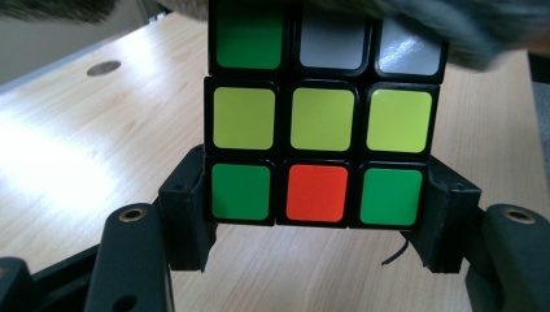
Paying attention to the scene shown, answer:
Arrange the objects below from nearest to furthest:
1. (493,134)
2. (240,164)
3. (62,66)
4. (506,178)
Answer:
1. (240,164)
2. (506,178)
3. (493,134)
4. (62,66)

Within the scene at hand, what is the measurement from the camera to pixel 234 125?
7.8 cm

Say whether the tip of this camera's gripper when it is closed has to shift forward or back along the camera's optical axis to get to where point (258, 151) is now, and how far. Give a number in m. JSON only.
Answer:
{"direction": "back", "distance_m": 0.033}

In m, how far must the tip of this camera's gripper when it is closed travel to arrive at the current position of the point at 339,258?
0.08

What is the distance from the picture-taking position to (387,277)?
0.507ft

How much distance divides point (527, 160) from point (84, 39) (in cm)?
184.8

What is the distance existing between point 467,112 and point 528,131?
45 millimetres

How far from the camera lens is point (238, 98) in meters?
0.08

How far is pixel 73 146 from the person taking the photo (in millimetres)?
277

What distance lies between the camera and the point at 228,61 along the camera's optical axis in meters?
0.07

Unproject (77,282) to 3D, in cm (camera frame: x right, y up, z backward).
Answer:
(-4.5, -2.9, -6.3)

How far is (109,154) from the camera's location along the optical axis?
10.29 inches

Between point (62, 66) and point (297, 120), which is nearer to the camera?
point (297, 120)

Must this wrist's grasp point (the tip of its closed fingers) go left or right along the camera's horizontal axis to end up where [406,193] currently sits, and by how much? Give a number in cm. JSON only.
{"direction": "right", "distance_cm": 2.8}

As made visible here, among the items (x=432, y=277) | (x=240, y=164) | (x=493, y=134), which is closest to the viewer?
(x=240, y=164)

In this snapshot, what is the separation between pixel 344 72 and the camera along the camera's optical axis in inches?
2.94

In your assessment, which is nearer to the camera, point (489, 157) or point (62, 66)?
point (489, 157)

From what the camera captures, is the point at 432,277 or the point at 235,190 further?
the point at 432,277

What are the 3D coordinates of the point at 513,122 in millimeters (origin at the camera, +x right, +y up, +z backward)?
(201, 27, -234)

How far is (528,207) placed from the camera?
0.18 m

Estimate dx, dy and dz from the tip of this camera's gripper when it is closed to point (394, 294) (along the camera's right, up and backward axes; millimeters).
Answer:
(54, -67, -35)

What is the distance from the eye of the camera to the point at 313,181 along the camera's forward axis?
8.1cm

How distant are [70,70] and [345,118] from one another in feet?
1.59

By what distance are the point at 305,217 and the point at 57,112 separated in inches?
14.49

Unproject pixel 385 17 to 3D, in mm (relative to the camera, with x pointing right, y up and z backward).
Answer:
(29, 35, -71)

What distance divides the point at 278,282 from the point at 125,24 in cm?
189.0
